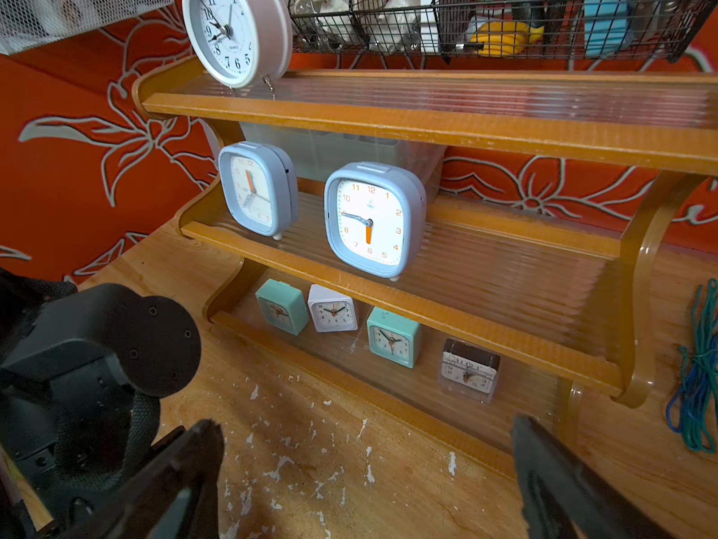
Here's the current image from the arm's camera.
Please report the distance between the lens and the surface at (325, 275). In millimeters, please. Digits only. 306
Compared with the surface at (35, 505), is the surface at (511, 104) farther from the camera? Answer yes or no. No
Let me know the depth of the surface at (148, 158). In millimeters, please. Digits only. 696
Is the surface at (260, 239) nearer than 170 millimeters to the camera or not? Answer yes or no. No
